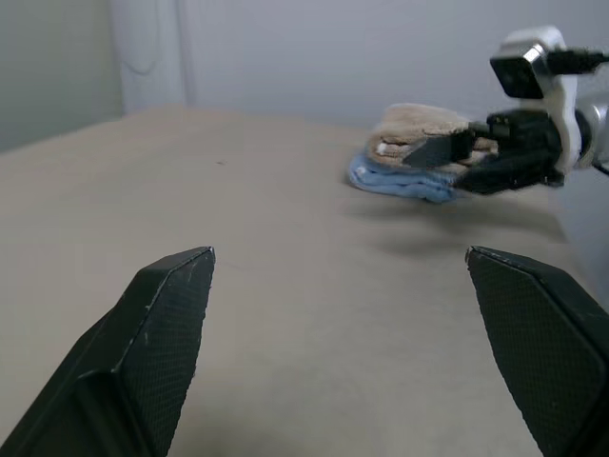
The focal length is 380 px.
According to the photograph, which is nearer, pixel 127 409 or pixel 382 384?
pixel 127 409

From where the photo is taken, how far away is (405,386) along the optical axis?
22.2 cm

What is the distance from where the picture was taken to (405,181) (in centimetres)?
47.0

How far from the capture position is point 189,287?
0.274 ft

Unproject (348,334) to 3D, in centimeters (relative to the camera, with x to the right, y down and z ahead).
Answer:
(3.1, 7.2, 26.1)

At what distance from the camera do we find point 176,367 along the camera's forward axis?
7.4 cm

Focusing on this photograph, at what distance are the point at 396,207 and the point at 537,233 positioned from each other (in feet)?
0.494

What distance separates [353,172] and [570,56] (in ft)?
0.860

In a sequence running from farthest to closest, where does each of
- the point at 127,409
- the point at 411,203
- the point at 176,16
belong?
the point at 176,16 → the point at 411,203 → the point at 127,409

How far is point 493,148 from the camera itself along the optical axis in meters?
0.380

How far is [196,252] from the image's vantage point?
9.0cm

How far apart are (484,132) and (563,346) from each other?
0.329m

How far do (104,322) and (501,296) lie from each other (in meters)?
0.082

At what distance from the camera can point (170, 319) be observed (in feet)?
0.236

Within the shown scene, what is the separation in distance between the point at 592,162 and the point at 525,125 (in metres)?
0.085

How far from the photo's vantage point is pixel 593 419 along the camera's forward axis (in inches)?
2.30

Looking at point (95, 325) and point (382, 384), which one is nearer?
point (95, 325)

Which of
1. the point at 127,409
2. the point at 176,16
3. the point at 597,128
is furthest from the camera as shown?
the point at 176,16

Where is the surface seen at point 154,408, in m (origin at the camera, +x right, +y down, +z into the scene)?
(-0.026, 0.031, 0.065)

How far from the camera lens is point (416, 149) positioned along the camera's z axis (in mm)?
351

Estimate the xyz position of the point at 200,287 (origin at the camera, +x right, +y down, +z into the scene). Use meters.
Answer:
(-0.025, 0.014, 0.091)

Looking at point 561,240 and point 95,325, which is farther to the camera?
point 561,240
